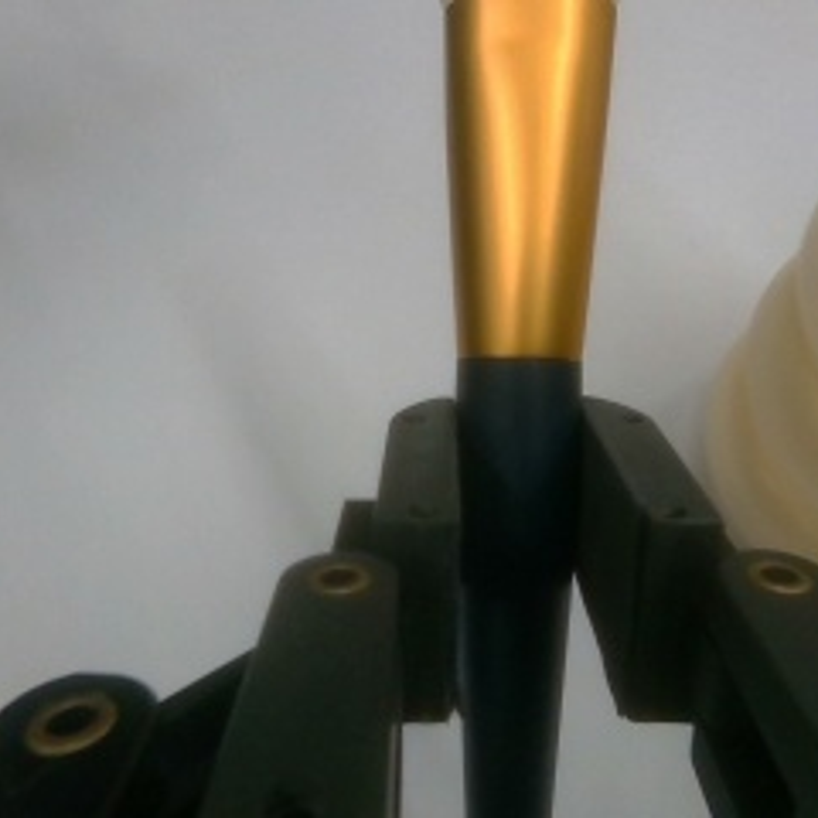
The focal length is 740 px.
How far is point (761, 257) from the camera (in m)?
0.271
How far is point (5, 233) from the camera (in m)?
0.270
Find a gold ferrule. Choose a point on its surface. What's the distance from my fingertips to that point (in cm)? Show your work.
Where the fingertips would meet: at (503, 451), depth: about 11.2 cm
Gold ferrule: at (529, 46), depth: about 7.5 cm
Forward = object depth - fingertip depth = 7.5 - 11.2 = -3.7 cm
Right of the fingertips: about 0.0 cm
Down from the fingertips: about -4.4 cm
Total distance = sqrt(forward^2 + right^2 + down^2) = sqrt((-3.7)^2 + 0.0^2 + (-4.4)^2) = 5.7 cm
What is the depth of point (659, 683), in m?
0.076
